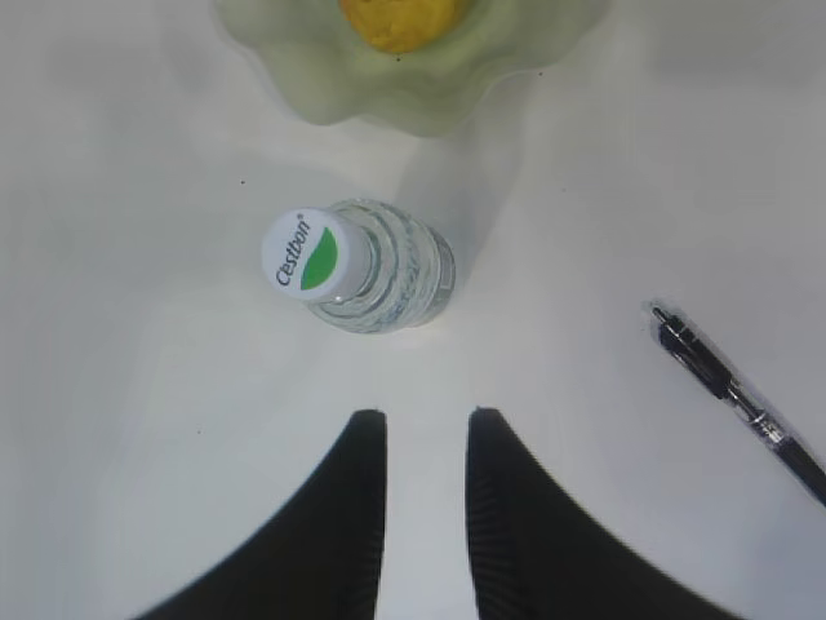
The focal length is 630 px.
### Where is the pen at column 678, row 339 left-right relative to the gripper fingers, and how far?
Right: 13.8 centimeters.

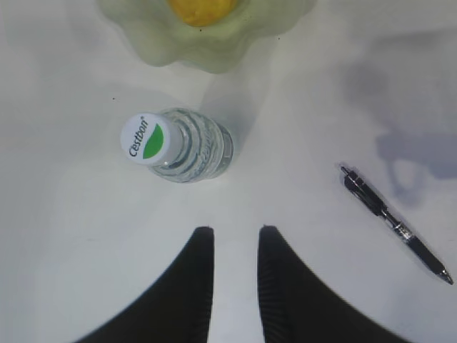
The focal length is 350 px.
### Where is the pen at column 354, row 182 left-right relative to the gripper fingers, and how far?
Right: 11.9 centimeters.

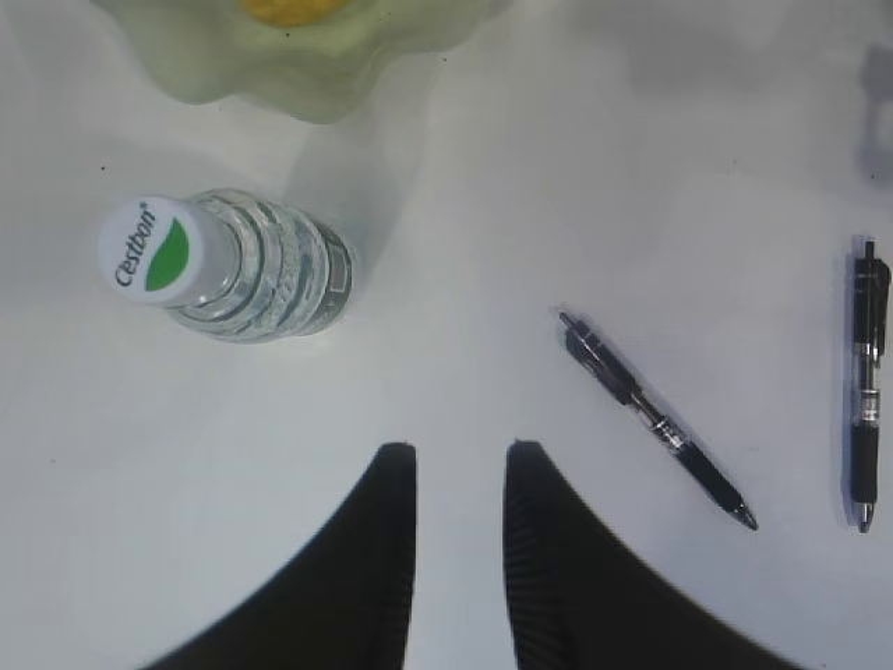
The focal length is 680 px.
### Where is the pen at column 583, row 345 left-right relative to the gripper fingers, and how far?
Right: 6.7 centimeters.

